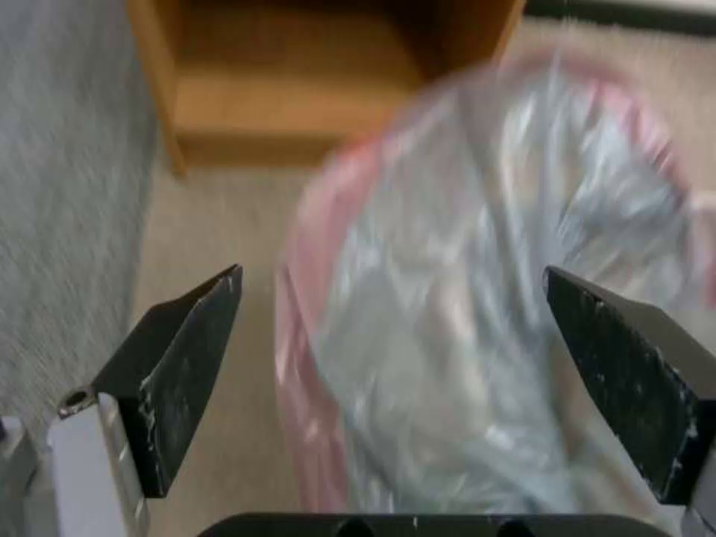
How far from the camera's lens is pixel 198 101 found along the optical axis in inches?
17.58

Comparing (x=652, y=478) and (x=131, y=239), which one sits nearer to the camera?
(x=652, y=478)

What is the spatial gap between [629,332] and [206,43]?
1.754 feet

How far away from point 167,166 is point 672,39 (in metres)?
1.113

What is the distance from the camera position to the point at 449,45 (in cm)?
52.9

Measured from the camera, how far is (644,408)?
0.081 metres

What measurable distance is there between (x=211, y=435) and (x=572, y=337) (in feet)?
1.179

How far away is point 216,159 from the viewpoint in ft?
1.564

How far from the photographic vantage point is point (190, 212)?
46.3 centimetres

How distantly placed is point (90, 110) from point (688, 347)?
0.634 m

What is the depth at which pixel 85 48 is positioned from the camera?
0.541m

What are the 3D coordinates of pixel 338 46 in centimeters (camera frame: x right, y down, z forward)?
(-2.8, -24.4, 53.3)

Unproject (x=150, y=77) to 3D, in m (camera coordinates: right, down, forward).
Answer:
(-0.215, -0.148, 0.374)

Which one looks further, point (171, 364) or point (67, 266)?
point (67, 266)

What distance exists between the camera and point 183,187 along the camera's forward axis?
1.555 ft

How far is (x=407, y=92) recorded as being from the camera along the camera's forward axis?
524 millimetres

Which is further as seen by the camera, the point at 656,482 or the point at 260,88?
the point at 260,88

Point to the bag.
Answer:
(462, 312)
